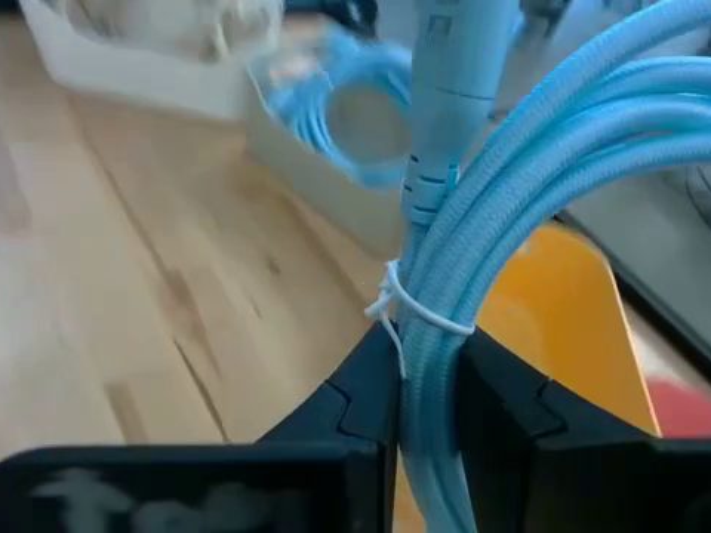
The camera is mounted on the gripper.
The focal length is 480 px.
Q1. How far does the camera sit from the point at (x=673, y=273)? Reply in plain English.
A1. 199.7 centimetres.

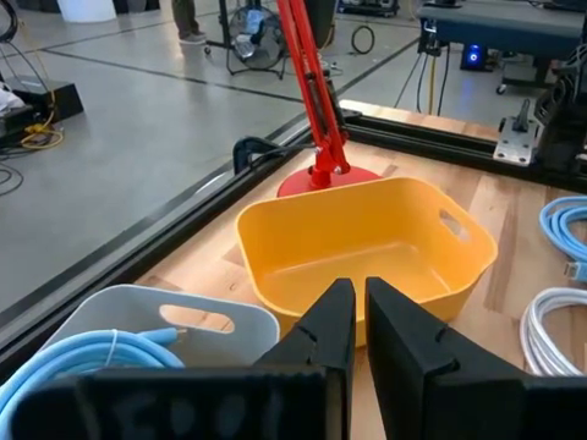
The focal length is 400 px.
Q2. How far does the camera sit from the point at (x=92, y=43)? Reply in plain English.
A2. 475.0 centimetres.

